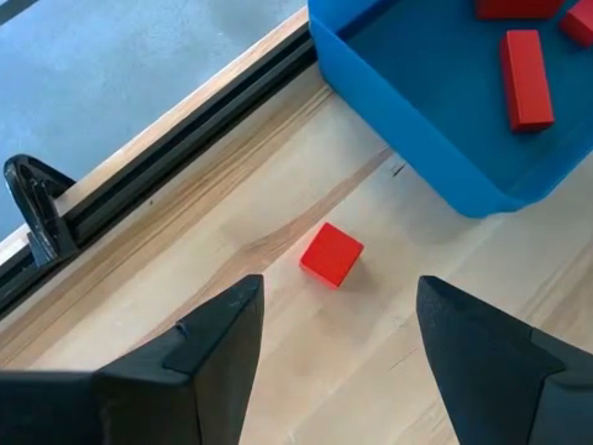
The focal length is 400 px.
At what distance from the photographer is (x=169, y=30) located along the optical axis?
54.18 inches

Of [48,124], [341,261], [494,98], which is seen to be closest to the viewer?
[341,261]

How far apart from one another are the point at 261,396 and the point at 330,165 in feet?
0.53

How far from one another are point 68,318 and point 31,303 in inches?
1.12

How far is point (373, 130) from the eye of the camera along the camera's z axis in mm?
293

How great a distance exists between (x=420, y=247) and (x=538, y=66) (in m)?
0.16

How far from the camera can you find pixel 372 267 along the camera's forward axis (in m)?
0.27

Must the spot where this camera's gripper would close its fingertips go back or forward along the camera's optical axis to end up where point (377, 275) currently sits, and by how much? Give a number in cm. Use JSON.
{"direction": "forward", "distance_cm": 15.7}

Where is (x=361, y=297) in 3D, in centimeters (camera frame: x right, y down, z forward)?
(4.3, 4.9, 26.3)

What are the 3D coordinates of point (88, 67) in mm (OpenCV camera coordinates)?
(-694, -518, 1357)

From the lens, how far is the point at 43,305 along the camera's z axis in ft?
0.89

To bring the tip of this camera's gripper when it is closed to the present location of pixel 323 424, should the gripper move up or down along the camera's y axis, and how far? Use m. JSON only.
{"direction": "down", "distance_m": 0.105}

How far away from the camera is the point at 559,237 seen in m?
0.27

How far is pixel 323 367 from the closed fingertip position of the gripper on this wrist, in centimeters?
16.1

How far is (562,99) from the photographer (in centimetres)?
29.1

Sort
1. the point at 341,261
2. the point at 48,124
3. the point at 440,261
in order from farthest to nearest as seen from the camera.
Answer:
the point at 48,124
the point at 440,261
the point at 341,261

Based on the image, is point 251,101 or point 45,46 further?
point 45,46

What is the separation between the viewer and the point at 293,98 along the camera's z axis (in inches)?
11.90

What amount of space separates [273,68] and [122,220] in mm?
154

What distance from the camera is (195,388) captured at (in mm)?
58

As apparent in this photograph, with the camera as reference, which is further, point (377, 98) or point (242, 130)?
point (242, 130)

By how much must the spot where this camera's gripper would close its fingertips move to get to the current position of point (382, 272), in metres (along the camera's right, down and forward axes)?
(0.043, 0.014, 0.157)

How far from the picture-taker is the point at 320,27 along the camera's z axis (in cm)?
24.8

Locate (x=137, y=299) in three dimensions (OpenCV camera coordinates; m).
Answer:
(-0.105, 0.051, 0.269)

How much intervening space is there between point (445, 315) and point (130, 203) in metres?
0.25

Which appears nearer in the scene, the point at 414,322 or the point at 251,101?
the point at 414,322

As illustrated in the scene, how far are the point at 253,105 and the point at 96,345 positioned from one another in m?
0.20
